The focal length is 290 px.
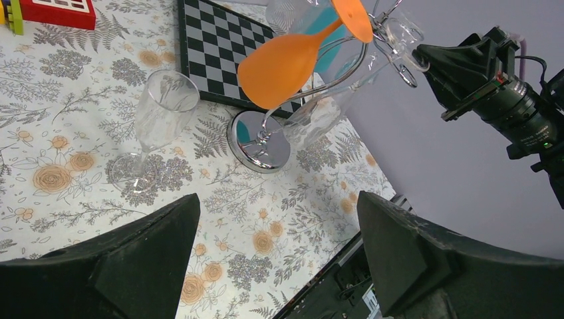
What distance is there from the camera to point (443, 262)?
0.07 meters

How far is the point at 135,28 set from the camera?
0.56 meters

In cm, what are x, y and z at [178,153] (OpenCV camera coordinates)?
(-18.2, -1.5, 49.6)

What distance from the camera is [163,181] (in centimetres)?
45.8

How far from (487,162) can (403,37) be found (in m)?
0.54

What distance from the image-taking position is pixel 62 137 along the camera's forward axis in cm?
40.2

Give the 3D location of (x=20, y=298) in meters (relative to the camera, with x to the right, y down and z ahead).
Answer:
(-0.047, 0.024, 0.051)

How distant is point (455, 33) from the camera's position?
664 mm

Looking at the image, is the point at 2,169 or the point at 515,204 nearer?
the point at 2,169

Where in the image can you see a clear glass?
(162, 106)

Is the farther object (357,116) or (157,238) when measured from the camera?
(357,116)

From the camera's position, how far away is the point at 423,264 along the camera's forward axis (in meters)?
0.08

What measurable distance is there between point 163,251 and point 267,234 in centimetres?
43.5

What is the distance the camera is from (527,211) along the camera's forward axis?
0.67m

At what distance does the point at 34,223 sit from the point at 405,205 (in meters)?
0.82

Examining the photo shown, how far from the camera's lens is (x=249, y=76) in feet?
1.26

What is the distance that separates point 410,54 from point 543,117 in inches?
6.95

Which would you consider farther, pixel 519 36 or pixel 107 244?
pixel 519 36
